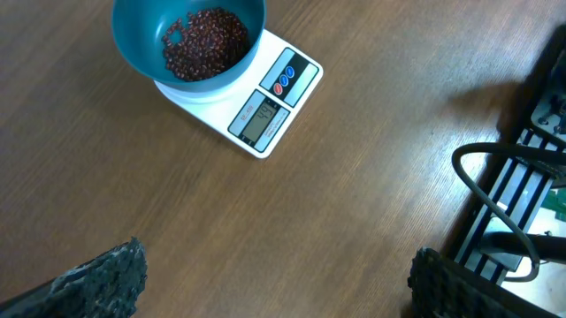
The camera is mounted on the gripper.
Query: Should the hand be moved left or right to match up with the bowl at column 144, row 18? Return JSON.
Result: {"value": "left"}
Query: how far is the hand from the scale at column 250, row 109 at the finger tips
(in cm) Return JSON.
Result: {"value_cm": 30.1}
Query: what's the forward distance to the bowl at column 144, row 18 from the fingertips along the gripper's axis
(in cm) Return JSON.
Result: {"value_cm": 31.9}
